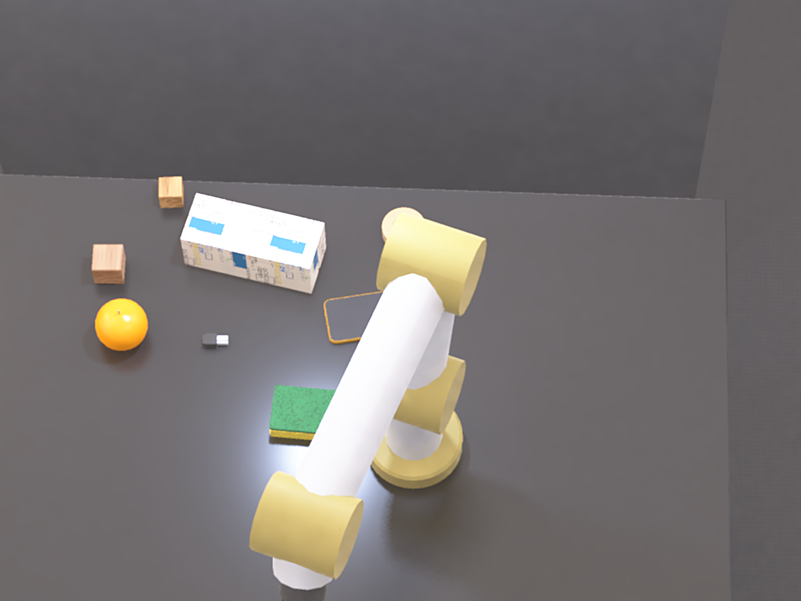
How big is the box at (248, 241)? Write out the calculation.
Physical size ≈ 19.8 cm
Opposite edges: (185, 227), (321, 259)
Size in pixels = √((321 - 185)² + (259 - 227)²) = 140 px
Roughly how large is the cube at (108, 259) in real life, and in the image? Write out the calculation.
Physical size ≈ 5.4 cm
Opposite edges: (108, 245), (108, 282)
Size in pixels = 282 - 245 = 37 px
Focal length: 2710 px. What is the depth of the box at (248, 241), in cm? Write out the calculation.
Distance = focal length × physical size / size in pixels = 2710 × 19.8 / 140 = 383.3 cm
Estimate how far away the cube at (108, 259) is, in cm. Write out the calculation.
Distance = focal length × physical size / size in pixels = 2710 × 5.4 / 37 = 395.5 cm
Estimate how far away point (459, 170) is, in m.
4.58
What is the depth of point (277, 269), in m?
3.82
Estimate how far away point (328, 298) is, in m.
3.85
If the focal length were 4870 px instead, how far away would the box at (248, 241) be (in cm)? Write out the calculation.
Distance = focal length × physical size / size in pixels = 4870 × 19.8 / 140 = 688.8 cm
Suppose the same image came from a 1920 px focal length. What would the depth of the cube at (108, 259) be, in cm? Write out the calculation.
Distance = focal length × physical size / size in pixels = 1920 × 5.4 / 37 = 280.2 cm
